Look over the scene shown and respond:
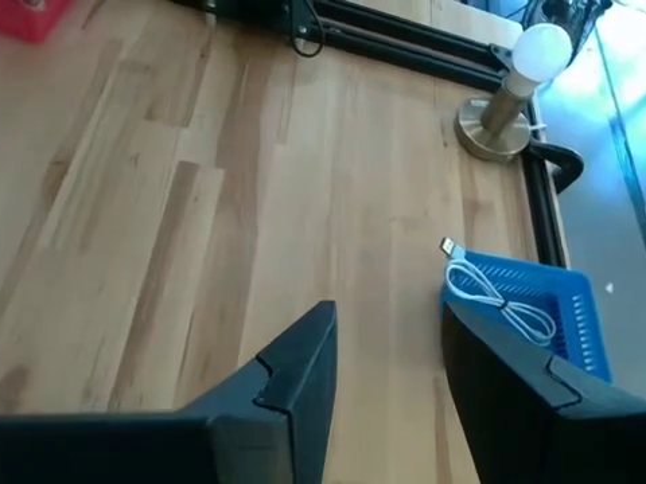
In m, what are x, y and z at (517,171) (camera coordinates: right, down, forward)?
(0.253, -0.092, 0.548)

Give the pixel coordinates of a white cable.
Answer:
(506, 299)

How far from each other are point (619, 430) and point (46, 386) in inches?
15.00

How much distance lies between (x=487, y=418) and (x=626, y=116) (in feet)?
9.14

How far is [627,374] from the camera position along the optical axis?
1.50m

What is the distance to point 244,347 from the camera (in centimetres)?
37.7

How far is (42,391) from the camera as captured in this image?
331 mm

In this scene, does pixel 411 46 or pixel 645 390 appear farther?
pixel 645 390

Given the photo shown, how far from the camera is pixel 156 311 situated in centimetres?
37.3

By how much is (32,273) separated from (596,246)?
1967 mm

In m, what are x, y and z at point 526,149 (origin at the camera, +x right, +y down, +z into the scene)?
(0.264, -0.119, 0.543)

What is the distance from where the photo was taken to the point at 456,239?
0.48 m

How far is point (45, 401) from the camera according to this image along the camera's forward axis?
329mm

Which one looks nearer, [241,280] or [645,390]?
[241,280]

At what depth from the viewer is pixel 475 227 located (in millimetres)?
492

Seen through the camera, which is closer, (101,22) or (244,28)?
(101,22)

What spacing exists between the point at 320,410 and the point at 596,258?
2.00m

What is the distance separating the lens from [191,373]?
359mm
